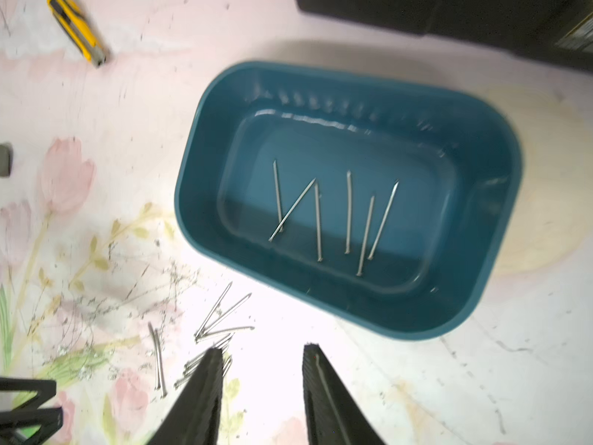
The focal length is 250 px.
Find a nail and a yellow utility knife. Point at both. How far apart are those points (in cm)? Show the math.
Nail: pixel (314, 178), depth ≈ 25.6 cm
Yellow utility knife: pixel (91, 48), depth ≈ 35.0 cm
Difference in the image plane ≈ 34.6 cm
Depth difference = 35.0 - 25.6 = 9.4 cm
Straight-line distance = √(difference in the image plane² + depth difference²) = √(34.6² + 9.4²) = 35.9 cm
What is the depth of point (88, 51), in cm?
34.5
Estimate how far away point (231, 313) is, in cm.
28.3
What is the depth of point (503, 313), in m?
0.21
